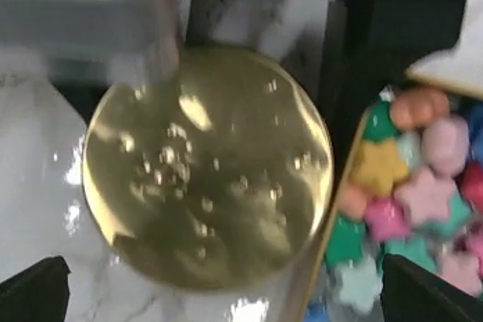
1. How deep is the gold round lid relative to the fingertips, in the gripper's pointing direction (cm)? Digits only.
4.0
